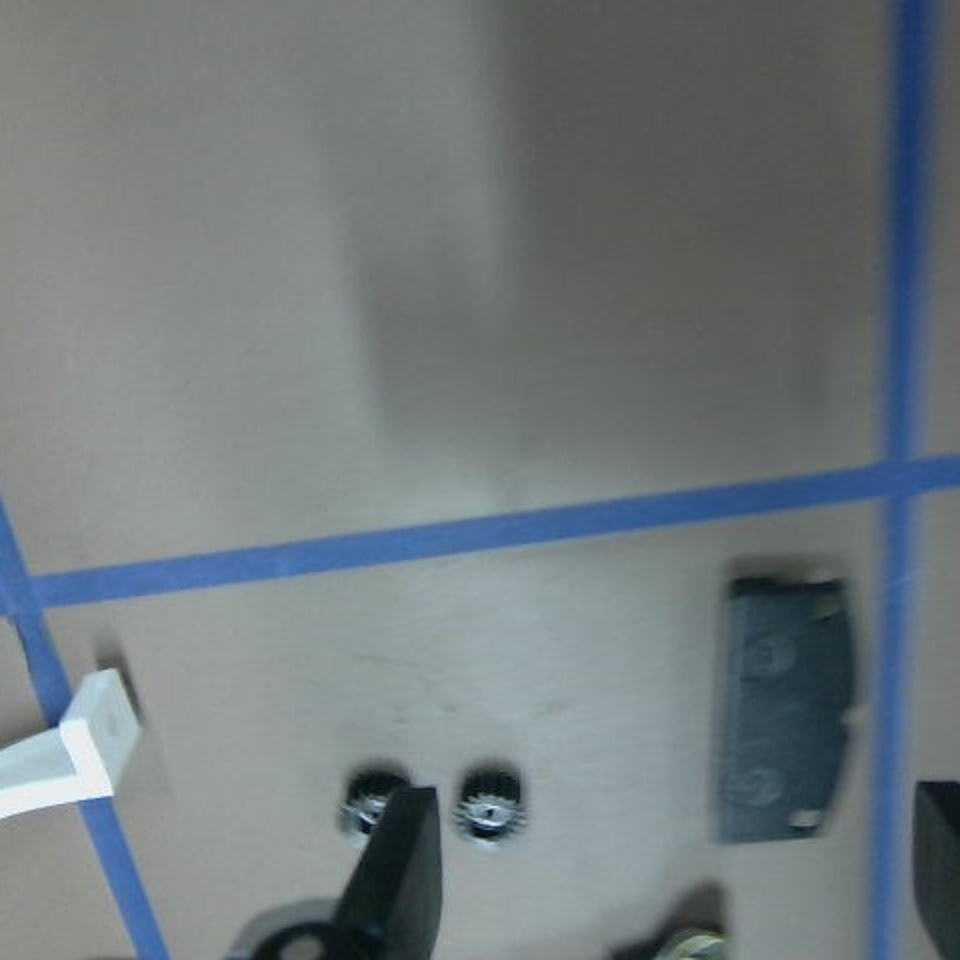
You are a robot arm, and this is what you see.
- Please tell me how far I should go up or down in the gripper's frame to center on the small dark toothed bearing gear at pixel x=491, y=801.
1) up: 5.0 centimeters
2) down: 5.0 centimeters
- 2
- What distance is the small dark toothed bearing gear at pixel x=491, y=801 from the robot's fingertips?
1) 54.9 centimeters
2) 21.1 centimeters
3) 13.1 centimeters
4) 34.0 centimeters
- 3
